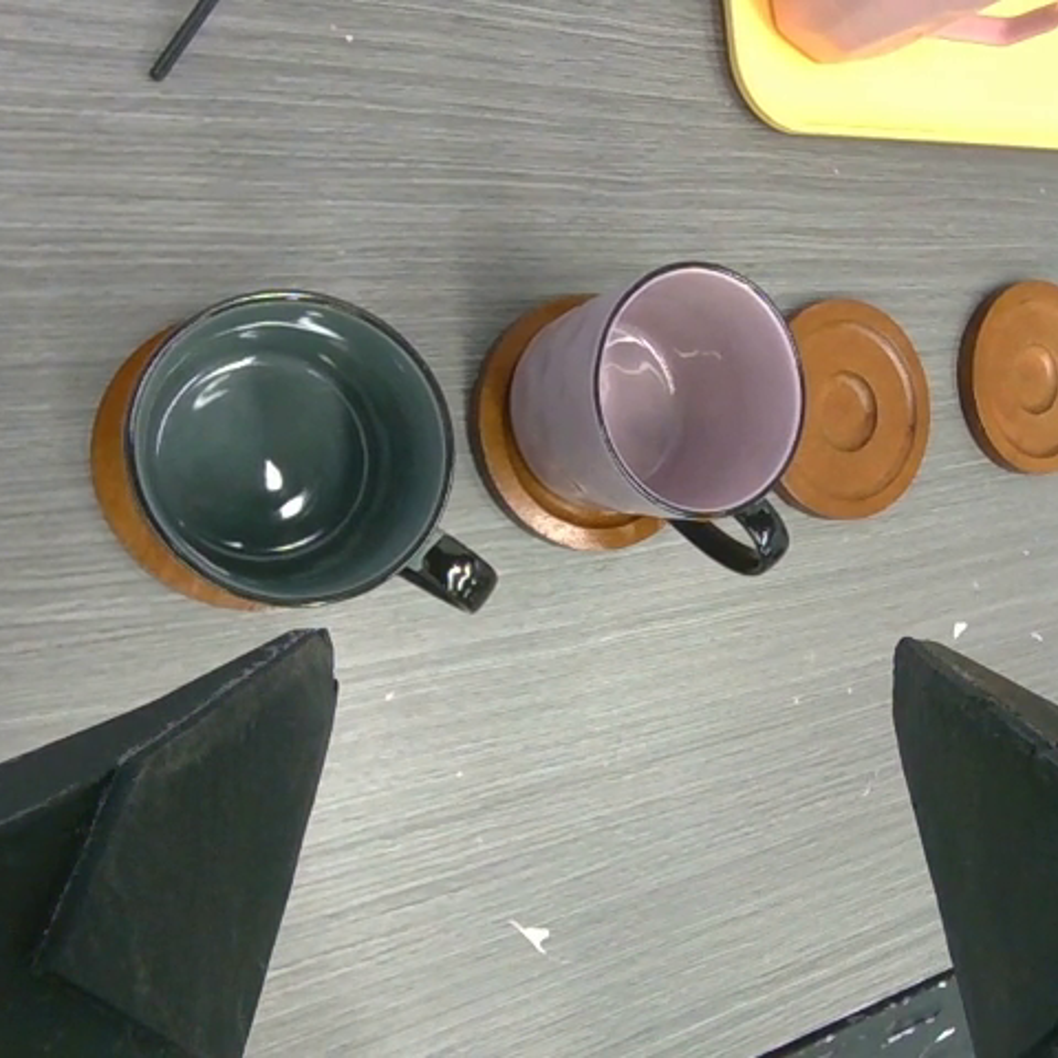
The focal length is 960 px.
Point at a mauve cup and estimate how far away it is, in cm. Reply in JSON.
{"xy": [655, 395], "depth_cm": 41.3}
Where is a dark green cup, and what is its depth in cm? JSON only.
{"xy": [285, 417], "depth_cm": 34.3}
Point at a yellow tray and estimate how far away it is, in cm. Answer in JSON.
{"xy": [1050, 89], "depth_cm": 54.6}
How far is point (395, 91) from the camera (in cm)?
37.3
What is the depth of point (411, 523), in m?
0.297
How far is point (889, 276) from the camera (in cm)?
49.6
